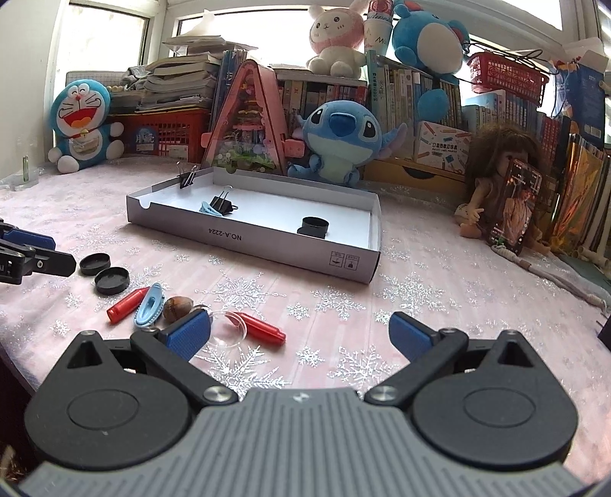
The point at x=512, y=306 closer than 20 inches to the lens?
yes
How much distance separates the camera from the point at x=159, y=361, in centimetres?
About 6.6 centimetres from the camera.
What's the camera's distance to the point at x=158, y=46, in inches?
Looks like 29.1 inches.
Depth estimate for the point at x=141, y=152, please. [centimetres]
About 65.5 centimetres from the camera.
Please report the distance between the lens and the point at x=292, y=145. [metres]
0.525 metres or so.
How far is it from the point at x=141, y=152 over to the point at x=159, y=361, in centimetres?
Best guess: 76.1 centimetres.
